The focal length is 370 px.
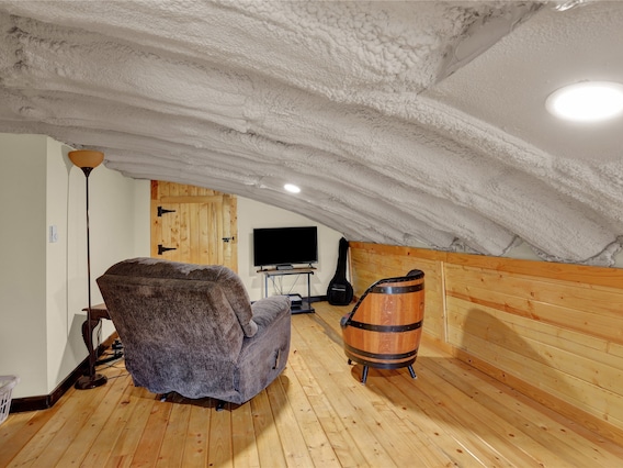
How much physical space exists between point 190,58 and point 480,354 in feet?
9.97

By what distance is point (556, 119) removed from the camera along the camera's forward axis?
1359 millimetres

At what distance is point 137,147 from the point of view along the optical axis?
2914 millimetres

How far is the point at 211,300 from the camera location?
216 cm

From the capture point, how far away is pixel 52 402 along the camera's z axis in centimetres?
262

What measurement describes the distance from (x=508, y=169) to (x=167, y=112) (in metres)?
1.82

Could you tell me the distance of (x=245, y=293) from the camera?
2318 millimetres

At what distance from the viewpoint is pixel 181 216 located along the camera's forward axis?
578 centimetres

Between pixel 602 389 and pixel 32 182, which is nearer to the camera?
pixel 602 389

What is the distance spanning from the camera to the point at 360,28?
1146 mm

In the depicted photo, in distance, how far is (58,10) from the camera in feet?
3.76

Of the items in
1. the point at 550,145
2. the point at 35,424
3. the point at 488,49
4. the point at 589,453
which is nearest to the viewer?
the point at 488,49

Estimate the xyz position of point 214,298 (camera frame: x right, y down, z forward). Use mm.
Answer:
(-570, 377, 2156)

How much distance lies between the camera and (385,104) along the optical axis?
1.52 metres

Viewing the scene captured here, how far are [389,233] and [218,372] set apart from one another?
95.1 inches

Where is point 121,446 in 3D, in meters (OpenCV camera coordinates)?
(-1.09, 1.22, 2.11)

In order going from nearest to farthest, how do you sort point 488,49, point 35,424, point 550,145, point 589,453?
1. point 488,49
2. point 550,145
3. point 589,453
4. point 35,424

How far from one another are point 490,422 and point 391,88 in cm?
209

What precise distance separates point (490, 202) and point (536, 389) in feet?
4.64

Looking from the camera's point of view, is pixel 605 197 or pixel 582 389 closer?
pixel 605 197

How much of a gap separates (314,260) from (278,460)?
407 cm

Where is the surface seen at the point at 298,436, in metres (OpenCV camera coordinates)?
(-0.07, 1.20, 2.17)
